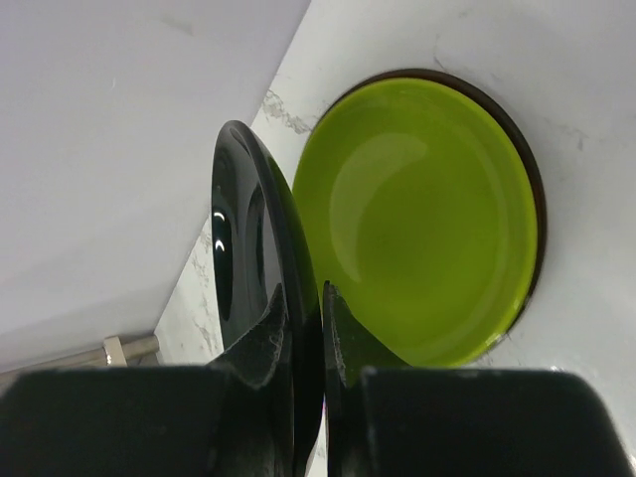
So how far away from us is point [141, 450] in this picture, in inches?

1.2 in

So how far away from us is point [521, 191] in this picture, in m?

0.154 m

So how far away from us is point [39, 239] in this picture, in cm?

31.9 cm

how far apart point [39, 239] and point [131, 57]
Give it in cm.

18.2 cm

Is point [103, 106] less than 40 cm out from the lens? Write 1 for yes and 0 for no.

1

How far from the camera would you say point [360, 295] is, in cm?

23.6 cm

